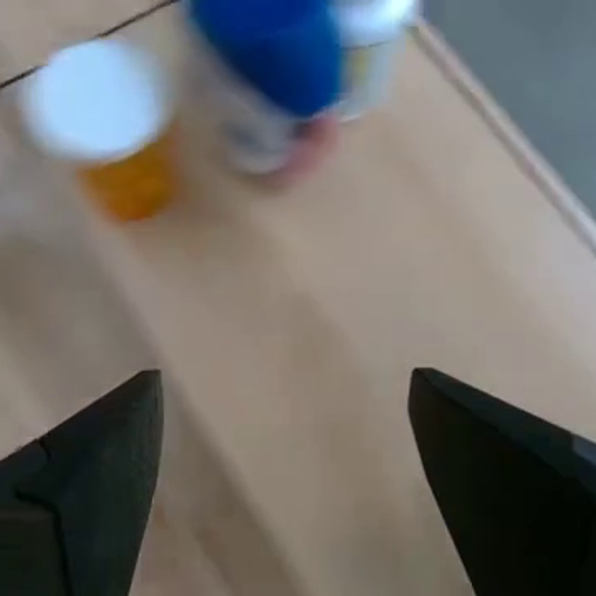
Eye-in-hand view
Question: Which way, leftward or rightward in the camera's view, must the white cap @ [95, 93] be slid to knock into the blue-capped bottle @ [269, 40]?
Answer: rightward

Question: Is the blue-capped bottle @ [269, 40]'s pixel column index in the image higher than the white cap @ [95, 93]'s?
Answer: yes

